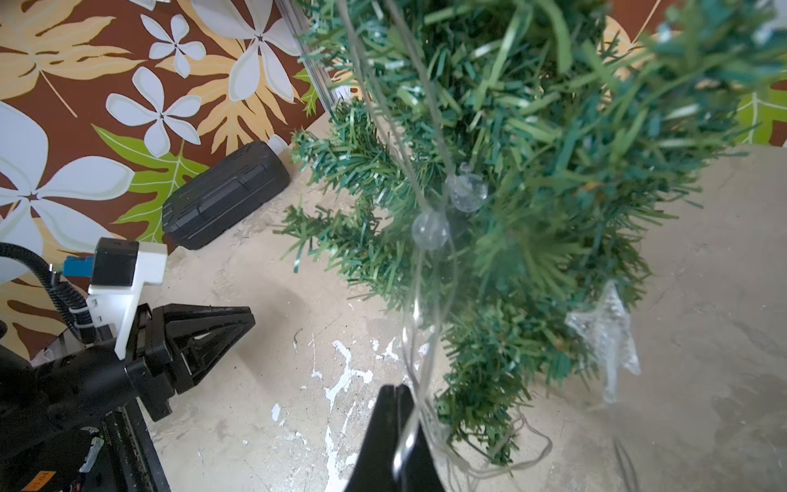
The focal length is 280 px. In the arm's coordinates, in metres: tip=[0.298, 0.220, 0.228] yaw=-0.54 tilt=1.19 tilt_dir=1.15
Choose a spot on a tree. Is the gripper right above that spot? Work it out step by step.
Tree: at (588, 132)
Spot straight below the gripper: (458, 463)
Gap right in the picture ≈ 0.069 m
Gap up in the picture ≈ 0.047 m
Picture right, in the arm's axes = (cos(yaw), sin(yaw)) = (cos(-0.54), sin(-0.54)) = (0.858, -0.514)
Picture up, in the arm's axes = (-sin(yaw), cos(yaw)) = (0.514, 0.858)
Move = gap right * picture right + gap up * picture up = 0.069 * (0.858, -0.514) + 0.047 * (0.514, 0.858) = (0.083, 0.005) m
Target = tip + move = (0.298, 0.220) + (0.083, 0.005) = (0.381, 0.225) m
Length of the move = sqrt(0.083^2 + 0.005^2) = 0.083 m
Lined up (within 0.02 m)? 0.083 >= 0.02, so no
